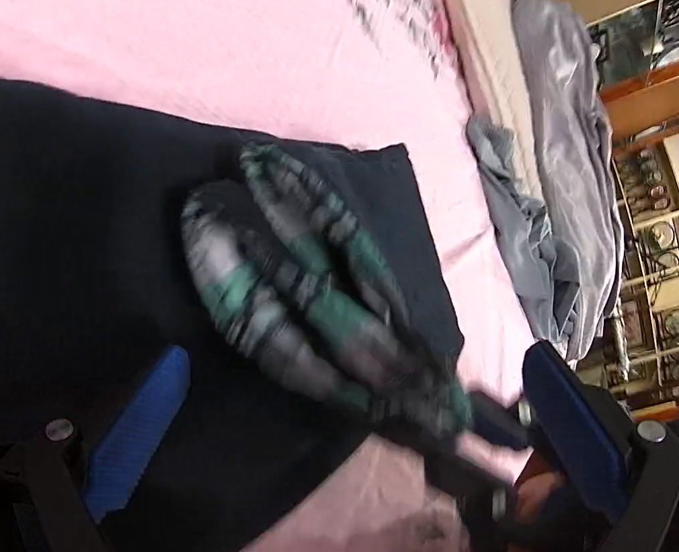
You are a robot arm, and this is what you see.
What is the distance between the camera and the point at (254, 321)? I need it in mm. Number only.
132

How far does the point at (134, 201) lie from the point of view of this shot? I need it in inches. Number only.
5.2

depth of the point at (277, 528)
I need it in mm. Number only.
151

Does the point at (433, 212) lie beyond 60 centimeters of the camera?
No

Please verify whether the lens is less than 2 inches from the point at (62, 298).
No

